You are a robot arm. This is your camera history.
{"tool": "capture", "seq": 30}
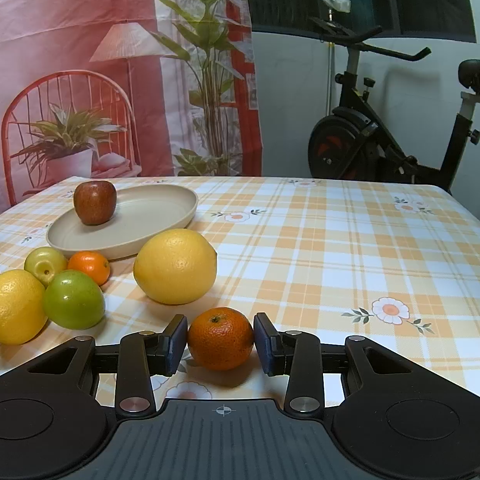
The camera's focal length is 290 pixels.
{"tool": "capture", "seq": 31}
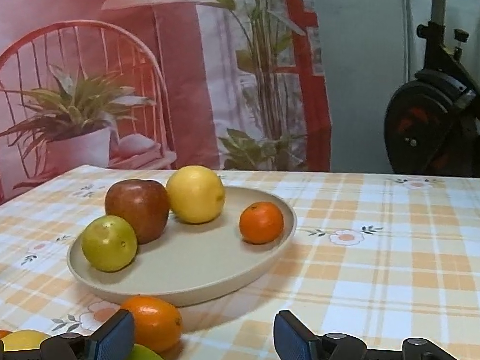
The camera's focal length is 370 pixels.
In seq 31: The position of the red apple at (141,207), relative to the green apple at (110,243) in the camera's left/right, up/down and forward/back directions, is 21 mm right, 31 mm up and 30 mm forward.
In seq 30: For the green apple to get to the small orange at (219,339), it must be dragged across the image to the right.
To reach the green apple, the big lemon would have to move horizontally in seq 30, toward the left.
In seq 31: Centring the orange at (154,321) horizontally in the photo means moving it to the right.
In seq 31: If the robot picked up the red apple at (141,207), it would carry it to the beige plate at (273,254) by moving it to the right in the frame.
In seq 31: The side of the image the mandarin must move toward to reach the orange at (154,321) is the left.
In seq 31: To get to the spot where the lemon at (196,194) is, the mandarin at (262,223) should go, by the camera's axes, 55 mm left, 28 mm up and 46 mm forward.
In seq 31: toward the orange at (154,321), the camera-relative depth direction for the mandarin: closer
